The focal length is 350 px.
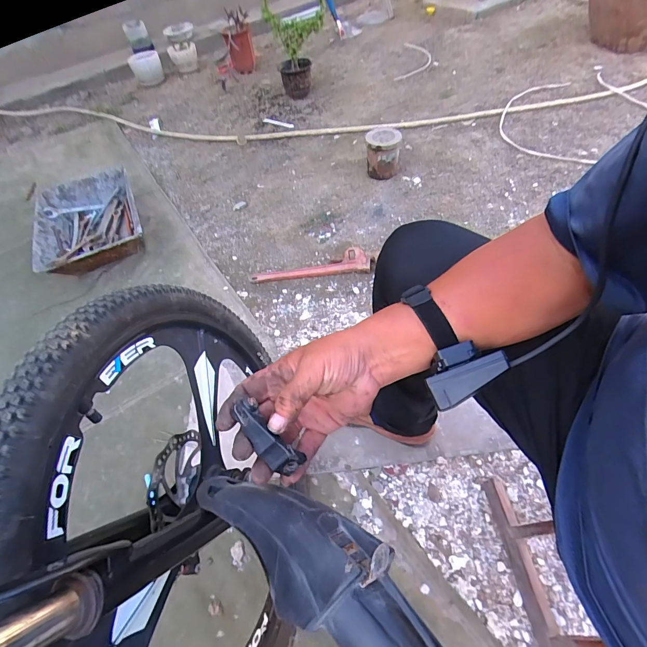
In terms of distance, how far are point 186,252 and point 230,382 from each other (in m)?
0.542

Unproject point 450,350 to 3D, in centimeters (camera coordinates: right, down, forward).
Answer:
(11.1, 2.4, 30.7)

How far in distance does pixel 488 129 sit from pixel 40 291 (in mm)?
1626

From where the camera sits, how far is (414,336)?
32.0 centimetres

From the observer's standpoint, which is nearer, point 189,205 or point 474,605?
point 474,605

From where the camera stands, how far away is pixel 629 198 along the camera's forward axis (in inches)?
8.59

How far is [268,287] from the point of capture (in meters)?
1.070

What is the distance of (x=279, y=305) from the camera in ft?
3.390

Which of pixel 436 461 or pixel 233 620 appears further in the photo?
pixel 436 461

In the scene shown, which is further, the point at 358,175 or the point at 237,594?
the point at 358,175

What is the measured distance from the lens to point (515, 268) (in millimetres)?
308

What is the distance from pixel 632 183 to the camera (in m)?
0.216

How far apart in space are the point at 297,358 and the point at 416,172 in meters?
1.165

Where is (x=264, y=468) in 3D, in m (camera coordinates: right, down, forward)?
(-0.048, 0.117, 0.284)

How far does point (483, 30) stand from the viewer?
5.600ft

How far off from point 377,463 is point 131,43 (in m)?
2.553

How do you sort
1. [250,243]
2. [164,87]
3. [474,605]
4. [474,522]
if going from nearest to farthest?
[474,605] → [474,522] → [250,243] → [164,87]

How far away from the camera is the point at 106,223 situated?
1226mm

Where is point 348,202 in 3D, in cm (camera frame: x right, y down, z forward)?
(8.6, -42.3, 123.9)

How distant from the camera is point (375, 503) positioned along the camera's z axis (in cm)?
68.6

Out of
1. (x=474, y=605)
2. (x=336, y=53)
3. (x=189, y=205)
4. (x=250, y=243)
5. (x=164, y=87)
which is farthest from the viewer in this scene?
(x=164, y=87)

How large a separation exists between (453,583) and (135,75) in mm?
2730

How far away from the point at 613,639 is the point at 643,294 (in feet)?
0.834
